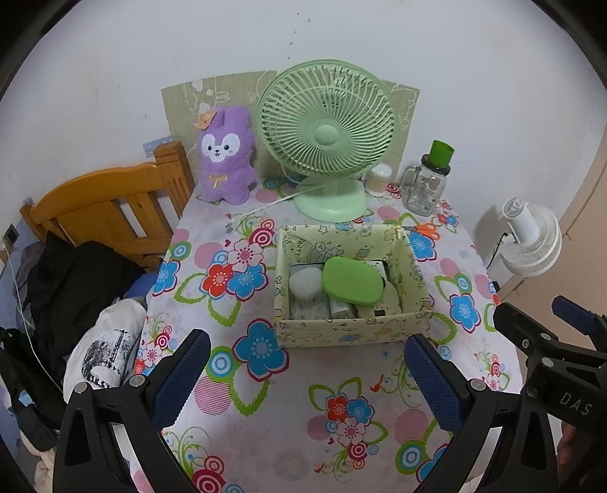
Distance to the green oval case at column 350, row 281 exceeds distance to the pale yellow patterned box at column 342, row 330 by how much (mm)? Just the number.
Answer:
62
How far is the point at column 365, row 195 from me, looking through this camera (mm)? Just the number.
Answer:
525
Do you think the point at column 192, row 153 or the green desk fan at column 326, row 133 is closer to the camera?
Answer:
green desk fan at column 326, row 133
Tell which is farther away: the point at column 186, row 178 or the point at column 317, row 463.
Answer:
point at column 186, row 178
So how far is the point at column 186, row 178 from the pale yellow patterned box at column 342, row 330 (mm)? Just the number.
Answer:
512
